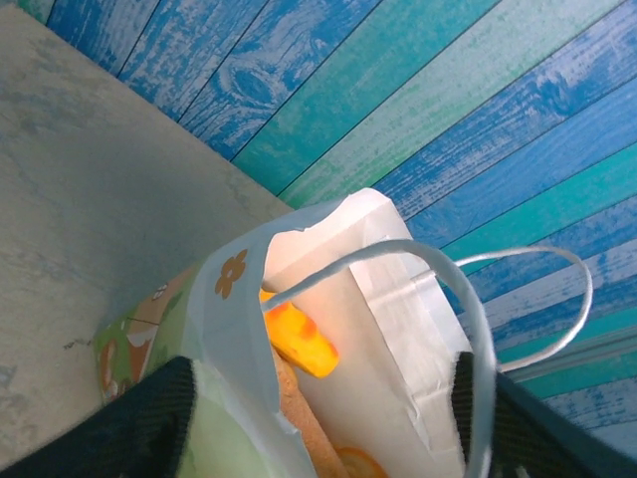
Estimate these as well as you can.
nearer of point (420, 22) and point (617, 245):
Point (420, 22).
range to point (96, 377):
33.5cm.
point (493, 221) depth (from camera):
66.0cm.
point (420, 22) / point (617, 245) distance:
52.6cm.
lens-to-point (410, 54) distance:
48.3cm.
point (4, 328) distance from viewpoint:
30.7cm.
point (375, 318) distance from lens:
29.9cm.
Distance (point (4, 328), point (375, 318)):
29.6cm.
